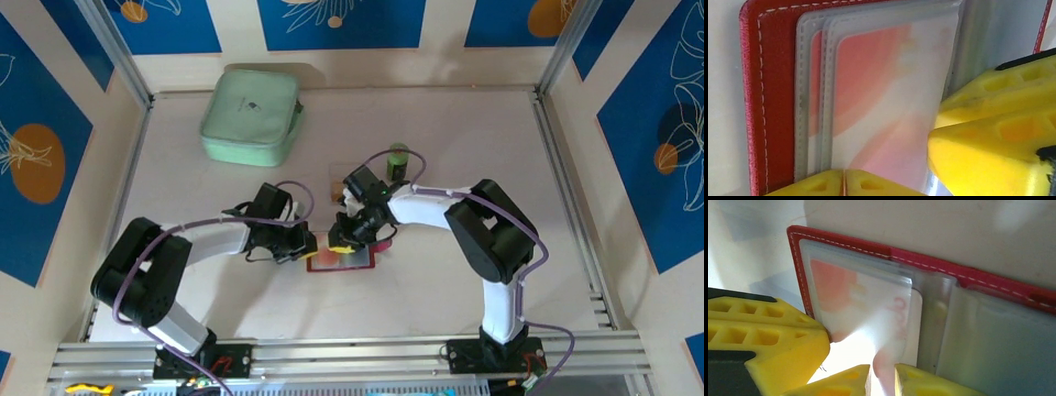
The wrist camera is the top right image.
Tell me if the dark red card holder at [752, 100] is further right than the fingers. (yes/no)
no
vertical distance from gripper axis to the dark red card holder at [752, 100] (end-effector frame), in centimetres? Roughly is fine. Leave out the unit. Use signs: + is up.
3
